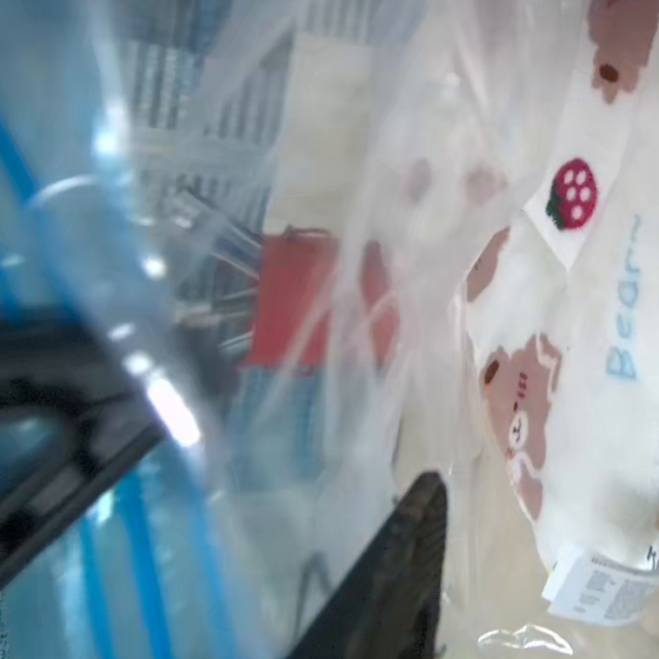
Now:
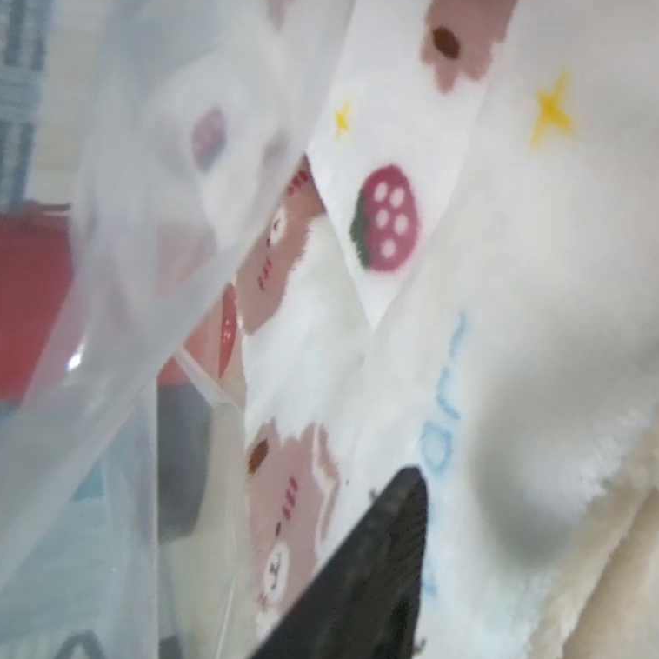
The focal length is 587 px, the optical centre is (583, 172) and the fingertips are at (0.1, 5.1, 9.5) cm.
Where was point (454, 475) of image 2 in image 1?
[642, 300]
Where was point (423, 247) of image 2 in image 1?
[602, 203]
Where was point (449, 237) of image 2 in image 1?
[622, 184]
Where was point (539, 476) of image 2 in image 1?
out of view
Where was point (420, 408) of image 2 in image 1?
[614, 281]
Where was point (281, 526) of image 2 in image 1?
[517, 403]
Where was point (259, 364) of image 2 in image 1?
[482, 319]
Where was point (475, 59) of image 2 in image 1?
[629, 79]
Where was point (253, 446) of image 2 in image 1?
[485, 368]
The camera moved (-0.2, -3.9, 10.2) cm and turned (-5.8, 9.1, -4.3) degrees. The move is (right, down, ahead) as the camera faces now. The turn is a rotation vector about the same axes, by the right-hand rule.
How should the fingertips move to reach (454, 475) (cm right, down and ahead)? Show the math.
Same point in image 1: (642, 300)
Lens distortion: small
Corrected for the turn = (642, 300) rotated by (5.8, -9.1, 4.3) degrees = (541, 239)
Disparity in y = 239 - 475 = -236 px
Pixels from centre = 239 - 172 = 67 px
Depth = (focal length × move down - pixels from centre × move ahead) / disparity = (587 × (-3.9) - 67 × 10.2) / (-236) = (-2289.3 - 683.4) / (-236) = -2972.7 / (-236) = 12.6 cm
Right of the camera ≈ -2.8 cm
Down from the camera ≈ 6.1 cm
Offset = (right, down, depth) - fingertips = (-2.8, 6.1, 12.6) - (0.1, 5.1, 9.5) = (-2.9, 1.0, 3.1) cm
Would the fingertips close on that exact spot? no
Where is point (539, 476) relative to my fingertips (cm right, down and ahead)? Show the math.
Same point in image 1: out of view, so can't triangulate
Depth ≈ 10.3 cm
Right of the camera ≈ -0.8 cm
Down from the camera ≈ 5.0 cm
Offset = (right, down, depth) - fingertips = (-0.8, 5.0, 10.3) - (0.1, 5.1, 9.5) = (-0.9, -0.1, 0.8) cm
Would the fingertips close on that exact spot? maybe
